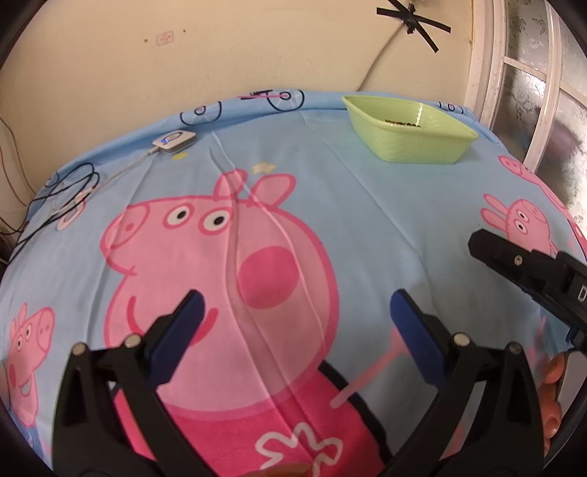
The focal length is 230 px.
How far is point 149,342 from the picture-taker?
61mm

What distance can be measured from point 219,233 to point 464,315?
0.197 meters

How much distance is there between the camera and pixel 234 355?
0.112 meters

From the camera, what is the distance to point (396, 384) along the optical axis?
0.095 metres

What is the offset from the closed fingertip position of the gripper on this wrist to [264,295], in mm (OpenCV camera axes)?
(-20, 4, 9)

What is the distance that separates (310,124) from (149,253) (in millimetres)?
304

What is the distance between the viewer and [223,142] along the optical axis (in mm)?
310

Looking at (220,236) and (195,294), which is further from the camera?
(220,236)

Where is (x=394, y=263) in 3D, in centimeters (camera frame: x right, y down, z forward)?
(7.1, 2.1, 15.1)

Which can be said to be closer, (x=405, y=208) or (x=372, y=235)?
(x=372, y=235)

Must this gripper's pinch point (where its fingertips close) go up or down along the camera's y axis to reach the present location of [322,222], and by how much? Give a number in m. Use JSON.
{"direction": "up", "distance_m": 0.044}

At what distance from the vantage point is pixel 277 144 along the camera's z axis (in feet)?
0.953

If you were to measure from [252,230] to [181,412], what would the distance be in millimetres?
143

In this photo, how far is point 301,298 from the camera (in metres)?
0.137

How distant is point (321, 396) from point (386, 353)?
4.4 cm

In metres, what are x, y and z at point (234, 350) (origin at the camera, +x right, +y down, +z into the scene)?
(-0.035, 0.067, 0.114)

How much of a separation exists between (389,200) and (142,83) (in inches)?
18.34

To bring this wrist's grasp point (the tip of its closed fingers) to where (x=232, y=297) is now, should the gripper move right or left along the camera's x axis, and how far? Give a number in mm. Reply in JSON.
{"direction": "left", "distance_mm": 40}

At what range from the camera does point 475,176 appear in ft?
0.767

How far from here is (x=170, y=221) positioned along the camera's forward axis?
7.61 inches

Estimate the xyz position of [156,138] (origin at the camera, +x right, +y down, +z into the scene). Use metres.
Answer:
(-0.263, -0.181, 0.343)

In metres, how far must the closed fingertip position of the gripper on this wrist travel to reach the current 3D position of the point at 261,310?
0.024

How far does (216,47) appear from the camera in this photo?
0.942 feet

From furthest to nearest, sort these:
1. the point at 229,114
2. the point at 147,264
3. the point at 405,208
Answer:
the point at 229,114, the point at 405,208, the point at 147,264

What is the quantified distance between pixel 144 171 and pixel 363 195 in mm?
301

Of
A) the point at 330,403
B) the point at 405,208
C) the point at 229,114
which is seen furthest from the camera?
the point at 229,114

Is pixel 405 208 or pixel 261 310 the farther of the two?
pixel 405 208
